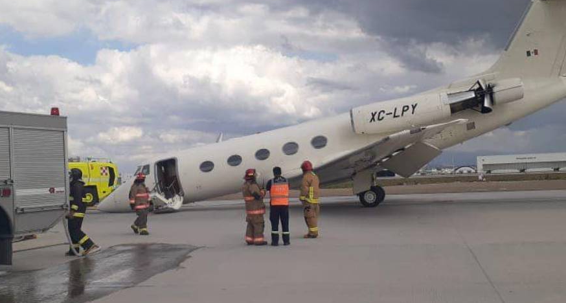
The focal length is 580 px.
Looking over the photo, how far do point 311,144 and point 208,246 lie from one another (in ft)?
27.4

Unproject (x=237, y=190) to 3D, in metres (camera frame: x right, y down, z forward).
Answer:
(-1.66, 1.45, 21.70)

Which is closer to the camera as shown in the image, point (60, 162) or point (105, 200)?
point (60, 162)

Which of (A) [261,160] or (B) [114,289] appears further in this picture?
(A) [261,160]

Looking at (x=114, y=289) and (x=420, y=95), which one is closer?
(x=114, y=289)

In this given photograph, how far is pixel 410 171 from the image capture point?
2065cm

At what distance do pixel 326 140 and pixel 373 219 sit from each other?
4.36 metres

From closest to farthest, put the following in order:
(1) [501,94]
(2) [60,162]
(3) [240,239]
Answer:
(2) [60,162] < (3) [240,239] < (1) [501,94]

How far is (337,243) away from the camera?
41.3ft

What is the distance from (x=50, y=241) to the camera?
1567cm

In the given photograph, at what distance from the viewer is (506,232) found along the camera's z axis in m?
13.1

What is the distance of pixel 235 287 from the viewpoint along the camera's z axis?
848cm

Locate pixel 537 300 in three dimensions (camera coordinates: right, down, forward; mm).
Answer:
(3072, 1790, 6986)

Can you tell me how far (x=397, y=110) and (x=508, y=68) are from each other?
4030 millimetres

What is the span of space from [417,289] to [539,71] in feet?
45.1

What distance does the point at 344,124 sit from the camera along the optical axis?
2041 centimetres

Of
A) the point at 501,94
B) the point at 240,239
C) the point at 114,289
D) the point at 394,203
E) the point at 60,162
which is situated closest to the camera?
the point at 114,289

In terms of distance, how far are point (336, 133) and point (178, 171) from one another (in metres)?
6.05

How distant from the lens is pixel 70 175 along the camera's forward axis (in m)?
13.1

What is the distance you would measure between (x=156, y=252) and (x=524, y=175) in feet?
190

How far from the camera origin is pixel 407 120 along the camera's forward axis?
18.8 m

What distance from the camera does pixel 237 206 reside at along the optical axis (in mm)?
26192

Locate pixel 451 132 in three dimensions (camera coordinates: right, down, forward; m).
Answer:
(5.78, -0.65, 19.79)
